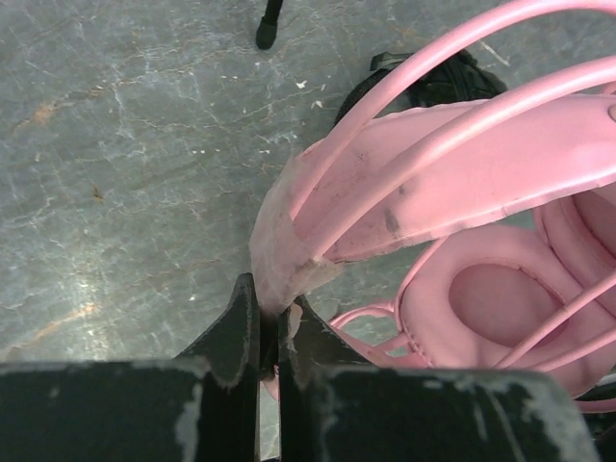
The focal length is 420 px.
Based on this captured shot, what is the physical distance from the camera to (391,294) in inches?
16.95

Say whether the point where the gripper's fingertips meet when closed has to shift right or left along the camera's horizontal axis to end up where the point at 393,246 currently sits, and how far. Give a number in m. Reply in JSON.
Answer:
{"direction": "right", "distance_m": 0.035}

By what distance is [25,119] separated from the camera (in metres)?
0.32

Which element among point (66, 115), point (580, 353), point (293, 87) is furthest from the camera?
point (293, 87)

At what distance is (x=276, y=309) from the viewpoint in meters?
0.11

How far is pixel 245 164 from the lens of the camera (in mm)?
385

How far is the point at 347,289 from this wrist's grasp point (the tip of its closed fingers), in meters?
0.28

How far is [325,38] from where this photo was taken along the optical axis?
416mm

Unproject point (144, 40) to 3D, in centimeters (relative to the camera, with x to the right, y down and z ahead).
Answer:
(-14.5, -16.9, 35.8)

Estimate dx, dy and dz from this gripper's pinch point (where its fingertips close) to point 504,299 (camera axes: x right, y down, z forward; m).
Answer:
(0.110, 0.015, 0.064)

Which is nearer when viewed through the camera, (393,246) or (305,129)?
(393,246)

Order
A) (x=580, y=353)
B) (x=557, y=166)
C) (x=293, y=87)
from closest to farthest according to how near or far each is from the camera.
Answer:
(x=557, y=166), (x=580, y=353), (x=293, y=87)

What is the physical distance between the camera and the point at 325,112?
1.357ft

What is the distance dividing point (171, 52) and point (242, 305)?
1.084 feet

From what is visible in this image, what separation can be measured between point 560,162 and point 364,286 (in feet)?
1.03

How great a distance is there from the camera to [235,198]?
1.250 feet

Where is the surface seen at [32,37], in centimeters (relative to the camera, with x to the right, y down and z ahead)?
(-23.0, -16.2, 32.8)

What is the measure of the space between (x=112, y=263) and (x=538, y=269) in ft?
1.02

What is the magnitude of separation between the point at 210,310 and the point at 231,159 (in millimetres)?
139

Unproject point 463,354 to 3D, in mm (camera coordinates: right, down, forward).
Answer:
(74, 59, 205)

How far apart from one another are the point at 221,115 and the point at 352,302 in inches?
8.62

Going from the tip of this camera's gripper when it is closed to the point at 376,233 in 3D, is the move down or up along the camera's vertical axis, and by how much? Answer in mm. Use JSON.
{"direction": "up", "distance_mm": 18}

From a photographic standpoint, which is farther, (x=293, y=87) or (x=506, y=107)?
(x=293, y=87)

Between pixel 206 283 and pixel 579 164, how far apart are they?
1.017 ft

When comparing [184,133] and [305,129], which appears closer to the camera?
[184,133]

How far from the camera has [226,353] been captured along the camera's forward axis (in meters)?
0.08

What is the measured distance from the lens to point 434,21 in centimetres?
46.0
